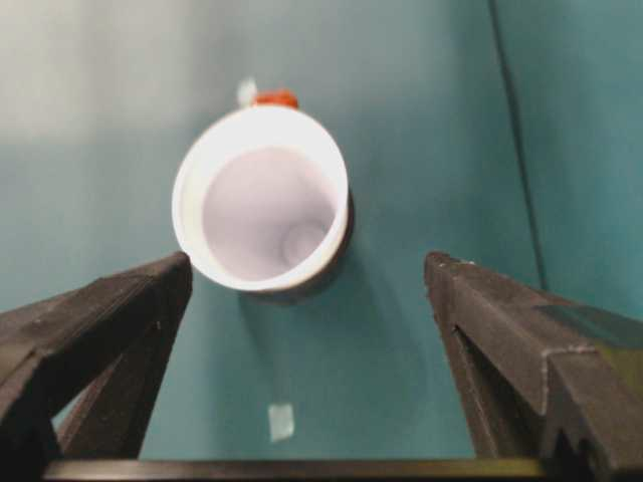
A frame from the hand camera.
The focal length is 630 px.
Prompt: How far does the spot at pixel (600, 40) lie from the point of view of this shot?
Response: Maybe 0.387 m.

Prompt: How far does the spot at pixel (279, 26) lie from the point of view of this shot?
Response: Maybe 0.387 m.

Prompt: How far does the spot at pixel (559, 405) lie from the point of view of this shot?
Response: Maybe 0.065 m.

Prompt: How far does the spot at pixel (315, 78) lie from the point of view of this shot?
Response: Maybe 0.379 m.

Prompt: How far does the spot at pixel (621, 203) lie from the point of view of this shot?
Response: Maybe 0.363 m.

